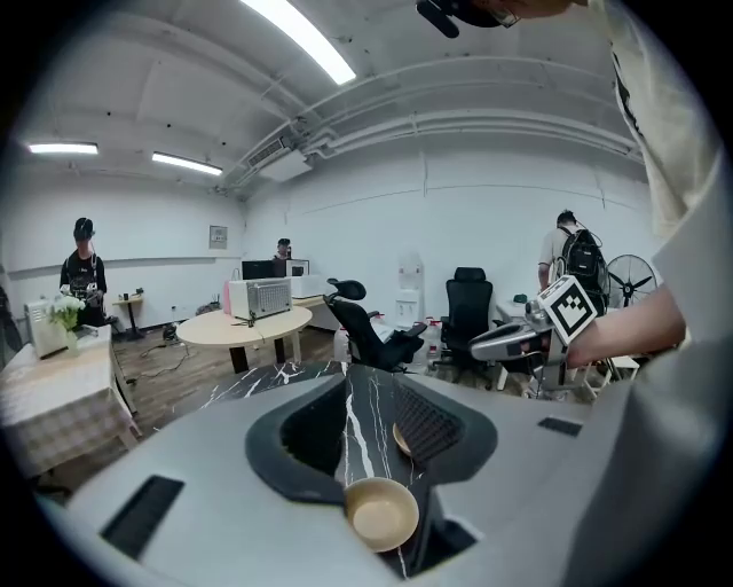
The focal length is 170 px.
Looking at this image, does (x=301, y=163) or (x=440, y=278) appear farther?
(x=301, y=163)

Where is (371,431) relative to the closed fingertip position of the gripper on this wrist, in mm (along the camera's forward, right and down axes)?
(229, 2, 268)

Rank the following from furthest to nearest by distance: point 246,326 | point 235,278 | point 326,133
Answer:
point 235,278 → point 326,133 → point 246,326

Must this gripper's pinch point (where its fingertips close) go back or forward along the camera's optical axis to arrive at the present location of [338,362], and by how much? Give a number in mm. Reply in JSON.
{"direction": "forward", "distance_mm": 547}

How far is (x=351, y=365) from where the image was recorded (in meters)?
0.644

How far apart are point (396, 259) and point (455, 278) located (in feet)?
2.483

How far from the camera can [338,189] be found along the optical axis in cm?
248.0

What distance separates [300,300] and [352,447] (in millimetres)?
1715

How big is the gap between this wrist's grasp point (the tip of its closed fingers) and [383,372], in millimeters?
542

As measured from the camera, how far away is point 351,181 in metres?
2.374

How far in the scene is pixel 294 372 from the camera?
1.890ft

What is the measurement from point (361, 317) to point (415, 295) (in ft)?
3.506

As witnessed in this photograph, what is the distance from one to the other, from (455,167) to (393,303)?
1.937 metres

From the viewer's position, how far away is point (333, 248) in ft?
8.472

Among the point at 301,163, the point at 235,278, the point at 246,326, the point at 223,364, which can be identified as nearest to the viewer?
the point at 246,326

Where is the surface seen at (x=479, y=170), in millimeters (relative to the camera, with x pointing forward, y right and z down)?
(1640, 1374, -1513)

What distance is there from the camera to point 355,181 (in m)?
2.342

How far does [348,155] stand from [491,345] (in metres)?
3.185

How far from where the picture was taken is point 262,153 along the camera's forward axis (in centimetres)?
198.9

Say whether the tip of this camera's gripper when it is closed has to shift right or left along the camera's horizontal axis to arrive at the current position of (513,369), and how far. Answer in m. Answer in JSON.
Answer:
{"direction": "right", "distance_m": 0.216}

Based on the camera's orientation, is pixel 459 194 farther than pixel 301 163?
No

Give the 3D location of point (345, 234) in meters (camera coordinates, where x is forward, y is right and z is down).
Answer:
(2.478, -0.327, -0.874)

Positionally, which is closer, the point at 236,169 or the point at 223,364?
the point at 223,364

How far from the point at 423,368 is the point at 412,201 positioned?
199.8 centimetres

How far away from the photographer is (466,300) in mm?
1742

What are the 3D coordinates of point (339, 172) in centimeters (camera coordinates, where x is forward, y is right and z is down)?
(245.2, -44.9, -195.6)

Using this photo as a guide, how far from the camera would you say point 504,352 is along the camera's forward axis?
20.5 centimetres
